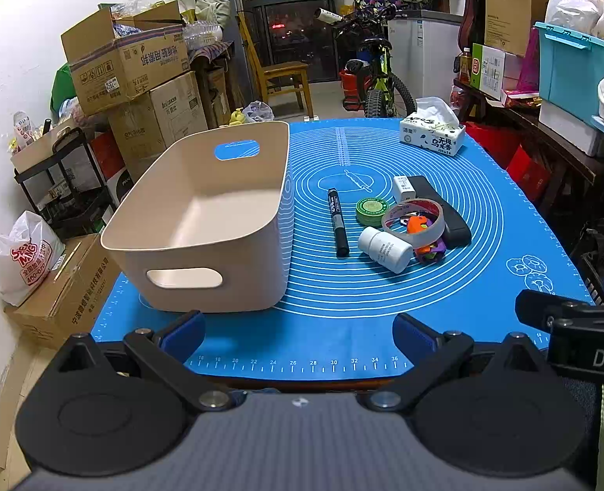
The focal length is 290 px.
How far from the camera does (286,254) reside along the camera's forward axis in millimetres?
320

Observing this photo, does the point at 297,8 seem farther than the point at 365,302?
Yes

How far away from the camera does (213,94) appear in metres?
1.443

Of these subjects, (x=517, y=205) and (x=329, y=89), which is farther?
(x=329, y=89)

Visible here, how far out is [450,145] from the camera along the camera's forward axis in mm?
527

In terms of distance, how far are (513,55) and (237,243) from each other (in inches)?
47.92

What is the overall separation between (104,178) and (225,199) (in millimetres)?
854

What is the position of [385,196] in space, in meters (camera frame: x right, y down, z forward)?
(0.137, -0.080, 0.460)

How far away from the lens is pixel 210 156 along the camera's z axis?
19.04 inches

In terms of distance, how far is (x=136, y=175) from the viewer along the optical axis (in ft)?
3.548

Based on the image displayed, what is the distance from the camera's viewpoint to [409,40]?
1.323 metres

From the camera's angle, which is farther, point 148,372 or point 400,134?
point 400,134

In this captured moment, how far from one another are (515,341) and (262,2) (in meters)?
3.495

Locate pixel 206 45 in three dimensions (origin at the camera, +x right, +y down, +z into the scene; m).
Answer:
(-0.498, -1.037, 1.192)

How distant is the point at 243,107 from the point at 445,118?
1.888 metres

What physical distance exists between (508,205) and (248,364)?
18.52 inches

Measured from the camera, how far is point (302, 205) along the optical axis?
46.6cm

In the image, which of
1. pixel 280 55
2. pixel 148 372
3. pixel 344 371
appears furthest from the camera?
pixel 280 55

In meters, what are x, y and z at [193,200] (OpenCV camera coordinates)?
(-0.197, -0.082, 0.500)

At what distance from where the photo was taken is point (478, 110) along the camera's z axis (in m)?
1.144

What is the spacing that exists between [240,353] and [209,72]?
5.516ft

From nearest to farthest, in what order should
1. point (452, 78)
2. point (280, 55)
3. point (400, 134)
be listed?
point (400, 134) < point (452, 78) < point (280, 55)

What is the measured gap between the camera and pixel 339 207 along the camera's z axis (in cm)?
42.8
